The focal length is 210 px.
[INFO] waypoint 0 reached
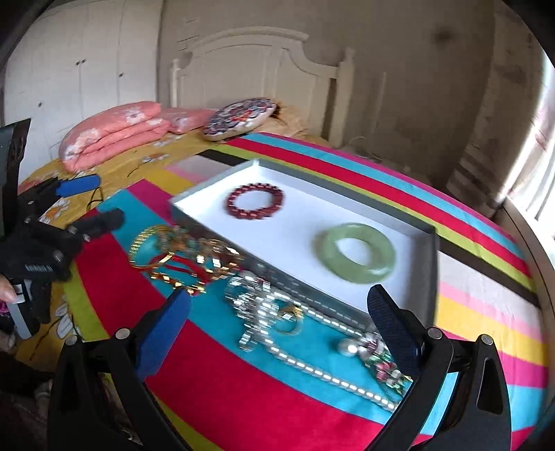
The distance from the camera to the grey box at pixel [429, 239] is 22.9 cm.
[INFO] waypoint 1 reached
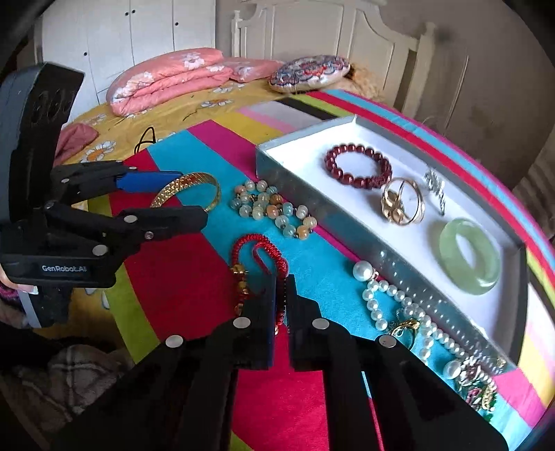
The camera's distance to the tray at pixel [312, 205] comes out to 15.5 cm.
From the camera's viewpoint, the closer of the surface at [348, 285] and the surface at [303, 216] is the surface at [348, 285].
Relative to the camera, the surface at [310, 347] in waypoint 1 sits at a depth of 6.7 cm.
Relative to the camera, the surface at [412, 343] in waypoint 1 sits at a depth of 10.6 cm.
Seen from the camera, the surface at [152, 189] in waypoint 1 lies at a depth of 15.7 cm.
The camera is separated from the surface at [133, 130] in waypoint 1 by 63.3 cm.
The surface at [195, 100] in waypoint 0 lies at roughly 142.2 cm from the camera.
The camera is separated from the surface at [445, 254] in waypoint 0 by 23.9 cm.
